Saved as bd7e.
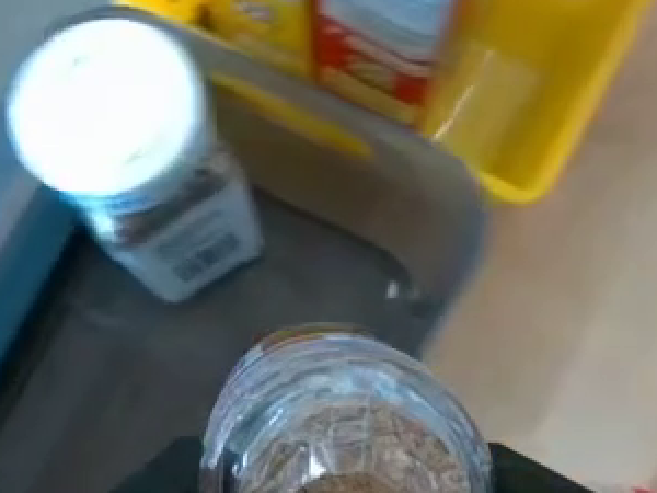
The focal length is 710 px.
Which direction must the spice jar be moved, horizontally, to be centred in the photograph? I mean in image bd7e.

Right.

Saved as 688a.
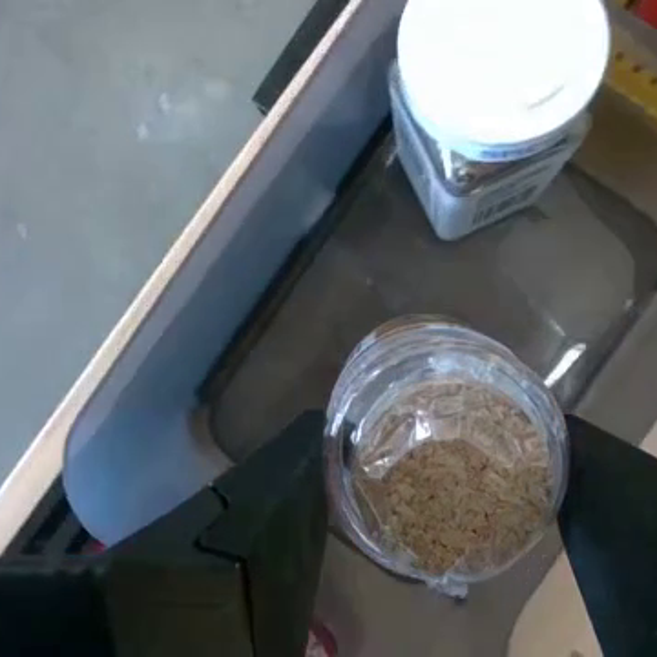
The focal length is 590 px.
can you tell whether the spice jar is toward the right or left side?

Right.

